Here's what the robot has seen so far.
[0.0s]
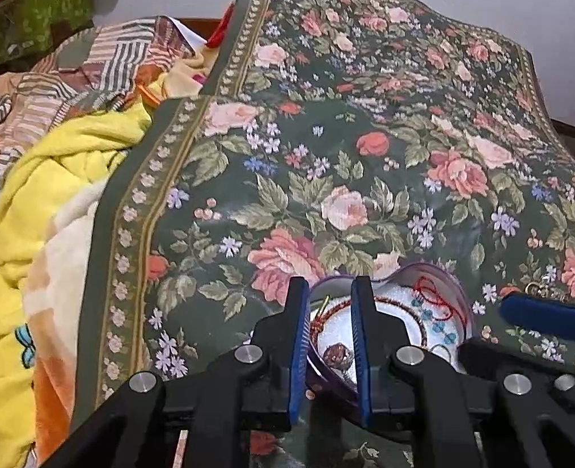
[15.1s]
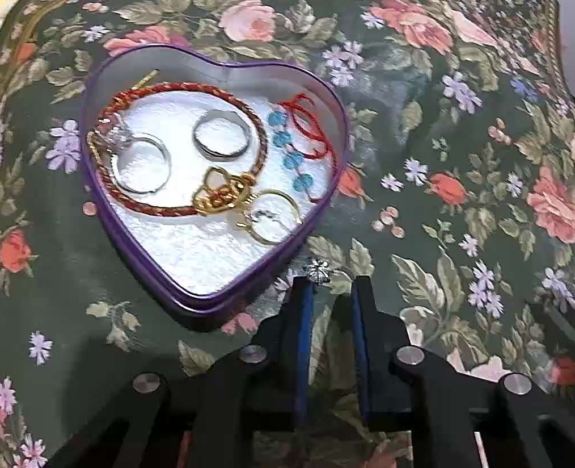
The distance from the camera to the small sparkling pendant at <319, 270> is 14 centimetres.
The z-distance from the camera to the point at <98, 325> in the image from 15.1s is 10 centimetres.
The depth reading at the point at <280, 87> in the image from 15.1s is 13 centimetres.
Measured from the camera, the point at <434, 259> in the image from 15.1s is 15 centimetres away.
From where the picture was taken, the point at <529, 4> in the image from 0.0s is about 107 centimetres away.
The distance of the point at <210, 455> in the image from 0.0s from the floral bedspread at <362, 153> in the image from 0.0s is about 26 centimetres.
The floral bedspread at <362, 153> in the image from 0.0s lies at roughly 28 centimetres from the camera.
